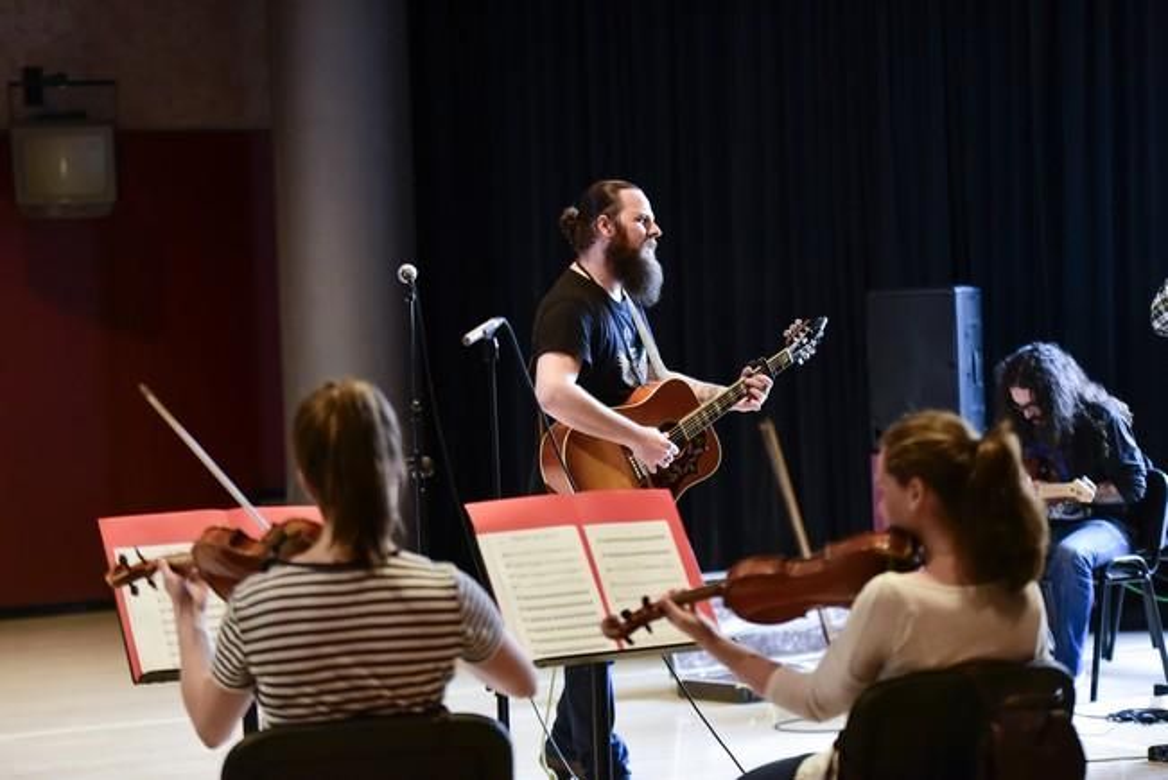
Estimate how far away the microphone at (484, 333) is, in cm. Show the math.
Edge pixels: (463, 345), (506, 319)
Real size across the line of sight ≈ 12.8 cm
Size in pixels = √((506 - 463)² + (345 - 319)²) = 50 px
Focal length ≈ 2870 px
Distance = focal length × real size / size in pixels = 2870 × 12.8 / 50 = 734.7 cm
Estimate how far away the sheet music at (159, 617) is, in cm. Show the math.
Edge pixels: (170, 544), (170, 671)
Real size across the line of sight ≈ 25.1 cm
Size in pixels = 671 - 544 = 127 px
Distance = focal length × real size / size in pixels = 2870 × 25.1 / 127 = 567.2 cm
